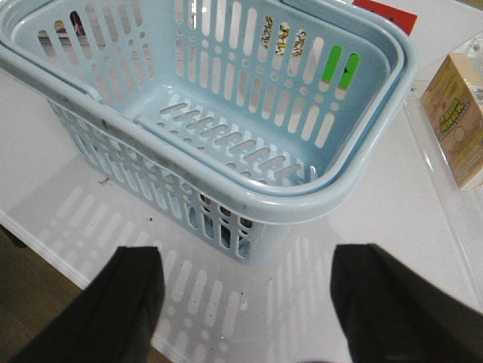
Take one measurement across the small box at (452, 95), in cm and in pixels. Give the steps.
Actual size ≈ 14.8 cm
Edges: (452, 54), (452, 171)
Apparent size = 171 - 54 = 117 px
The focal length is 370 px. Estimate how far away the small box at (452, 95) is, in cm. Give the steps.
Depth = focal length × actual size / apparent size = 370 × 14.8 / 117 = 46.8 cm
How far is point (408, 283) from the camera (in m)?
0.088
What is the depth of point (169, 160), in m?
0.230
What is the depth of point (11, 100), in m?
0.490
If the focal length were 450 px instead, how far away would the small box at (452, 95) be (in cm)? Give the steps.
Depth = focal length × actual size / apparent size = 450 × 14.8 / 117 = 56.9 cm
